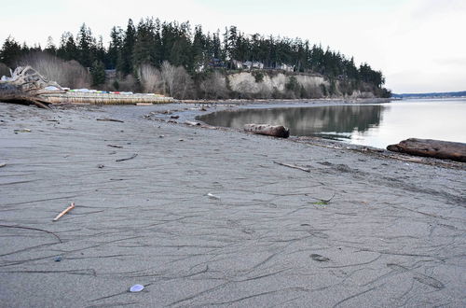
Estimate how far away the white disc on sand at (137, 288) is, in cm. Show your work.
Opposite edges: (129, 289), (144, 287)
Physical size: about 10.8 cm
Apparent size = sqrt((144 - 129)^2 + (289 - 287)^2) = 15 px
Focal length: about 280 px
Distance = focal length * physical size / apparent size = 280 * 10.8 / 15 = 201.6 cm
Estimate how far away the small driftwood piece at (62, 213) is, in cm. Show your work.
Opposite edges: (53, 221), (74, 203)
Physical size: about 29.0 cm
Apparent size = sqrt((74 - 53)^2 + (221 - 203)^2) = 28 px
Distance = focal length * physical size / apparent size = 280 * 29.0 / 28 = 290.0 cm
